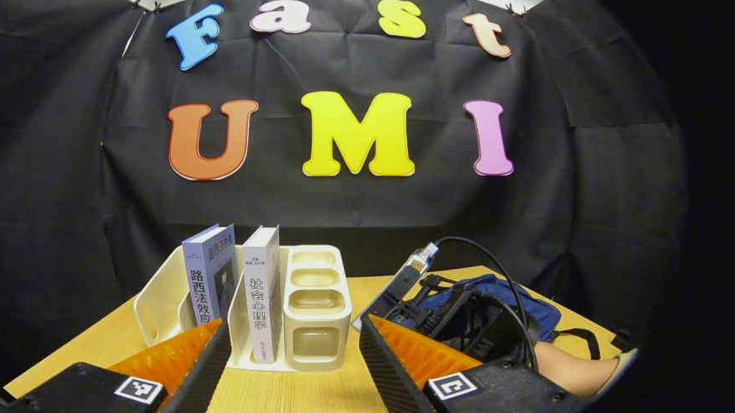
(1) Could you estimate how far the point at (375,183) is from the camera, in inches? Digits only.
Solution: 32.5
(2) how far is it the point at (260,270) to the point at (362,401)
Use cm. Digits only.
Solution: 26.4
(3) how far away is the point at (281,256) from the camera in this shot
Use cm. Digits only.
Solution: 51.2
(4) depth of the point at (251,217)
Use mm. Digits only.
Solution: 745
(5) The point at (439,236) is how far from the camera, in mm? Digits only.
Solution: 884
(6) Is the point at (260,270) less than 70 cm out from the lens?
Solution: yep
